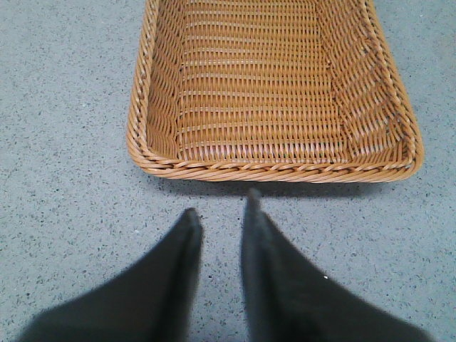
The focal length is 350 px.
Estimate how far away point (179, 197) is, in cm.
32.2
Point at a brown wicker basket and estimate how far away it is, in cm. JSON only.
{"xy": [254, 89], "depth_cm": 37.9}
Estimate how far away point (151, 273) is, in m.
0.078
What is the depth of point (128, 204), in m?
0.315
